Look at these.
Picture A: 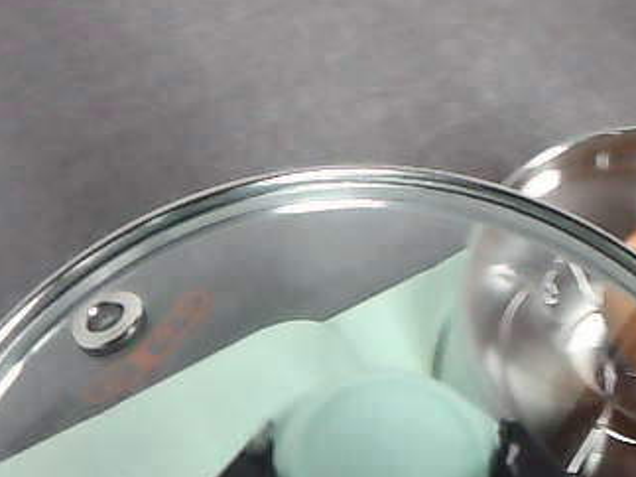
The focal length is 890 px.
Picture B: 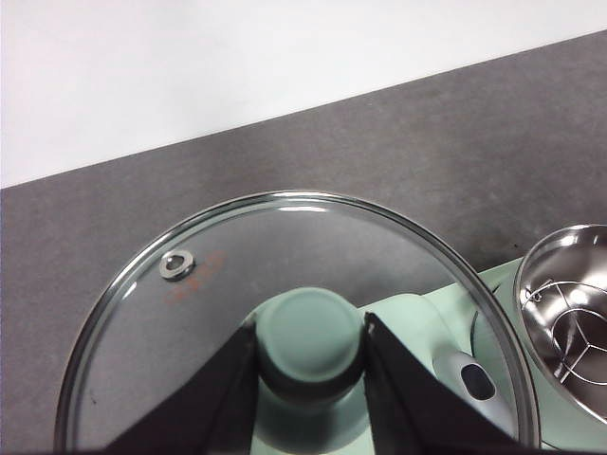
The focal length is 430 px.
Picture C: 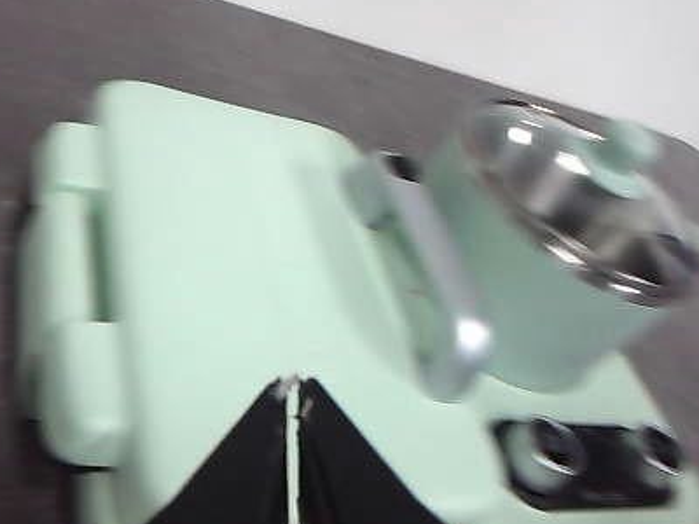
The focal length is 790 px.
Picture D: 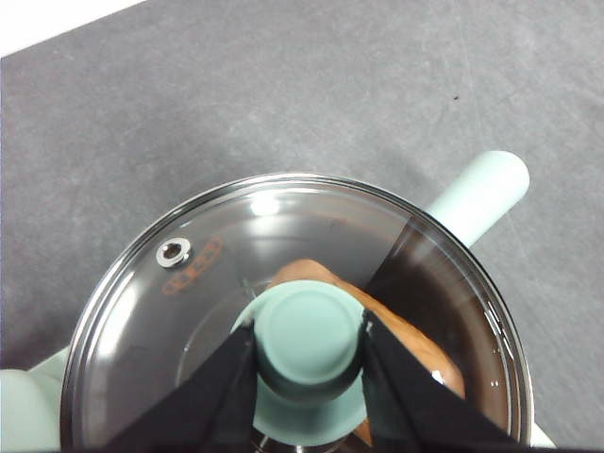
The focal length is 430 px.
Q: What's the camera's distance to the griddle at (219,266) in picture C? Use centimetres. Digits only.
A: 34.5
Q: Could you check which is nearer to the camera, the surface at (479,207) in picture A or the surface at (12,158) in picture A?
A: surface at (479,207) in picture A
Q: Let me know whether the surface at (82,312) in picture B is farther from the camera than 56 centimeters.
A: no
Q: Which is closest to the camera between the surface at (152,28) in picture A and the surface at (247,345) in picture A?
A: surface at (247,345) in picture A
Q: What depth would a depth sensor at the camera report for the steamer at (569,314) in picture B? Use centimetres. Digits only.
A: 35.0
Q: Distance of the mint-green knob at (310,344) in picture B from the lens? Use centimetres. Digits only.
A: 10.9
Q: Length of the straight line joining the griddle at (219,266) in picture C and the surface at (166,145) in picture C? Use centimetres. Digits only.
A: 8.0
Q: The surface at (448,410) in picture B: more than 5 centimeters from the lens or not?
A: yes
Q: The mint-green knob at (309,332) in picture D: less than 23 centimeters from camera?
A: yes
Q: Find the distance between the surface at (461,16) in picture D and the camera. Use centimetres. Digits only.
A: 46.5
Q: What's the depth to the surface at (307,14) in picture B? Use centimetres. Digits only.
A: 47.6
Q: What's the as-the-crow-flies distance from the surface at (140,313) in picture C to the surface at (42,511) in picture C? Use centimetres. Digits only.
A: 9.6
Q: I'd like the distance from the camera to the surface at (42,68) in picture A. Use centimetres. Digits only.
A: 52.8
